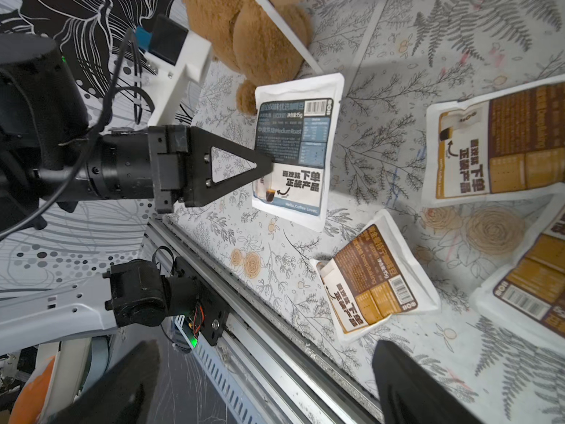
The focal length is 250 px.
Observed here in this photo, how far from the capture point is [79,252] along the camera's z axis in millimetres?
578

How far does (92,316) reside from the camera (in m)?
0.314

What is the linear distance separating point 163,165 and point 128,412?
156 millimetres

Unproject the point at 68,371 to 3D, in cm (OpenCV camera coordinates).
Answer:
(-59.3, 41.1, 63.7)

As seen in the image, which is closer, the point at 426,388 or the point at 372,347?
the point at 426,388

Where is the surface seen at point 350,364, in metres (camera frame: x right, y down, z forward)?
(0.074, 0.155, 0.273)

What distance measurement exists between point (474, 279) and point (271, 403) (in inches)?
10.71

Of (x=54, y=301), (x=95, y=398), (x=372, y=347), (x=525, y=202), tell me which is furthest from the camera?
(x=54, y=301)

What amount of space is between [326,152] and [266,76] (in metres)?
0.218

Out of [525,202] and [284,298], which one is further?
[284,298]

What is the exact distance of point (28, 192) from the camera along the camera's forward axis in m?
0.189

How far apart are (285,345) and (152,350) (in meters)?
0.275

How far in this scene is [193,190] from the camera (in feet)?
0.719

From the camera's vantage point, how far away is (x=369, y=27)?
33.3cm

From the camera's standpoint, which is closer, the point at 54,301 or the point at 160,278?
the point at 54,301

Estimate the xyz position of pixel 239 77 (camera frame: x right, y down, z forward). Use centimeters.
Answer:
(-9.0, -25.8, 50.4)

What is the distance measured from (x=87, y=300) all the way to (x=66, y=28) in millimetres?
496

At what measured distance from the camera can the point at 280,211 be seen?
0.249 meters

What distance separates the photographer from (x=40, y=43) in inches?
6.15

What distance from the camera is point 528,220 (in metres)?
0.211

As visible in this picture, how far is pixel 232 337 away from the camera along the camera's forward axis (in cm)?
39.6

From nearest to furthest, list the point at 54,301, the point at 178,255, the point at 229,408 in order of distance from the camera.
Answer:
1. the point at 54,301
2. the point at 229,408
3. the point at 178,255

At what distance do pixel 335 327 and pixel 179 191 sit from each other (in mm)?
218
